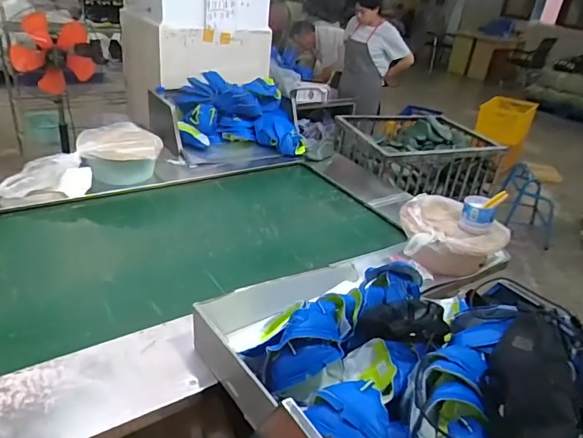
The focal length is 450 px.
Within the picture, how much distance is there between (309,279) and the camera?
1.325m

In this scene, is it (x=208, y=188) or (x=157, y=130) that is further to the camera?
(x=157, y=130)

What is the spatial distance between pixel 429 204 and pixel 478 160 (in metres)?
1.103

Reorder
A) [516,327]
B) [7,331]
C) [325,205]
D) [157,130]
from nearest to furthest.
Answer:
1. [516,327]
2. [7,331]
3. [325,205]
4. [157,130]

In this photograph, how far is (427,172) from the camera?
2.541 m

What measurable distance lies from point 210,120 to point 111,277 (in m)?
1.218

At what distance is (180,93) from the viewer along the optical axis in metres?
2.403

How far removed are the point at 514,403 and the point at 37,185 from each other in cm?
167.0

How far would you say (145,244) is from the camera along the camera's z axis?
1.629 metres

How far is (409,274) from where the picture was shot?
1.262 meters

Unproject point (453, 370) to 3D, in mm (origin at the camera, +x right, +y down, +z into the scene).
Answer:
(300, 281, 843)

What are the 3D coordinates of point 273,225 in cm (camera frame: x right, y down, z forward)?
(-7.7, 2.7, 190.1)

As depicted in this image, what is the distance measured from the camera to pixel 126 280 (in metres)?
1.381

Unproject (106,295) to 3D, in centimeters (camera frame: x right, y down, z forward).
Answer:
(-53.2, 22.0, 130.4)

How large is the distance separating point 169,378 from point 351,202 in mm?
1272

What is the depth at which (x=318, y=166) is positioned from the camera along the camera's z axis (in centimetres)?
247.9

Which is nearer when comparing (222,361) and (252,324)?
(222,361)

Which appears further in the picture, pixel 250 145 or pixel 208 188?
pixel 250 145

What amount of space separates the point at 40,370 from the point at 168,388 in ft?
0.952

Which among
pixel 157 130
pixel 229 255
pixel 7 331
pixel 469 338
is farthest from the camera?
pixel 157 130

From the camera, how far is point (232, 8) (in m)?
2.506

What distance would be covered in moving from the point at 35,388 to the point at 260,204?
1.221 m

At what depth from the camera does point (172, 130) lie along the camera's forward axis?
91.24 inches
